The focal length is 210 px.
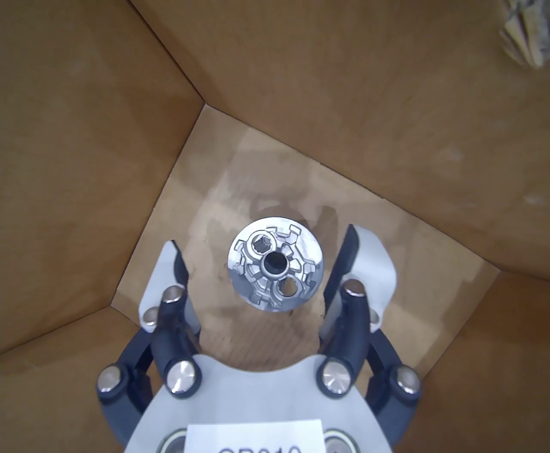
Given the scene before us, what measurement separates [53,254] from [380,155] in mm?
207

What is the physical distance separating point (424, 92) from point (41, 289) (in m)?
0.225

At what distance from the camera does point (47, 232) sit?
0.381ft

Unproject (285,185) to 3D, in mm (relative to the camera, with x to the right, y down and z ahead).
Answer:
(14, -37, 181)

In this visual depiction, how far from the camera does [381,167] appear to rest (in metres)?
0.125

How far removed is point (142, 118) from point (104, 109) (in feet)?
0.087

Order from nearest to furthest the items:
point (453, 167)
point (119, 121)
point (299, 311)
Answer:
1. point (453, 167)
2. point (119, 121)
3. point (299, 311)

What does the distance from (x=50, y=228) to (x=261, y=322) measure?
6.49 inches

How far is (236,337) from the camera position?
191 millimetres

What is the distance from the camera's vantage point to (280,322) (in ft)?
0.610

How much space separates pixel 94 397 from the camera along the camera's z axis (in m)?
0.131

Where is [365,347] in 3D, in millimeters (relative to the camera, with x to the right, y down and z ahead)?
(32, 39, 69)

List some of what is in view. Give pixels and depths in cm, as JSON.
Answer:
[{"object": "box floor", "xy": [429, 266], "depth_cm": 17.0}]

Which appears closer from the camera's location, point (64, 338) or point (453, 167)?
point (453, 167)

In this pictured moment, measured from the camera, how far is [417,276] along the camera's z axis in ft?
0.564

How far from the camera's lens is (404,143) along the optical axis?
0.092 metres

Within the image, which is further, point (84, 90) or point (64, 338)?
point (64, 338)

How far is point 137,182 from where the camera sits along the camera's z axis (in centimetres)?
16.1
